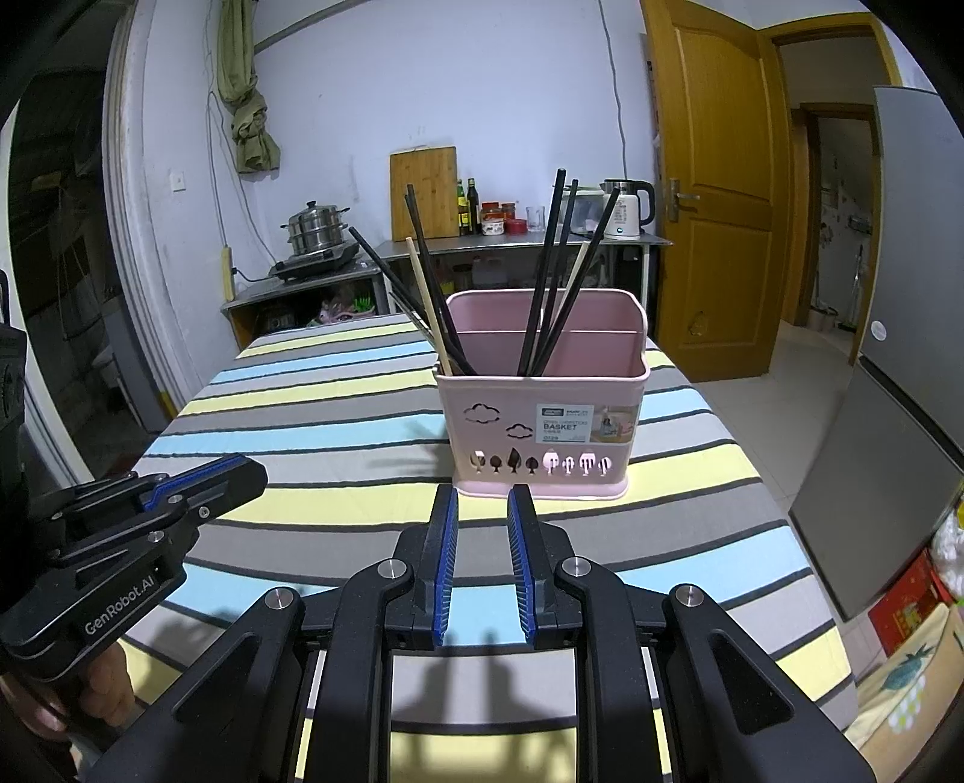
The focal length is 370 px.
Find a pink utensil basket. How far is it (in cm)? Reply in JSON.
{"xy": [542, 421], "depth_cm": 24.8}
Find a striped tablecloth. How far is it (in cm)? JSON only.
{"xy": [314, 421], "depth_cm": 41.1}
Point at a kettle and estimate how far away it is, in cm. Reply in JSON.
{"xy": [626, 208], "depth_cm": 112.3}
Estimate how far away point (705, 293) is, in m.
1.384
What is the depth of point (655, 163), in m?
1.377
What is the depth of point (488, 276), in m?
1.582
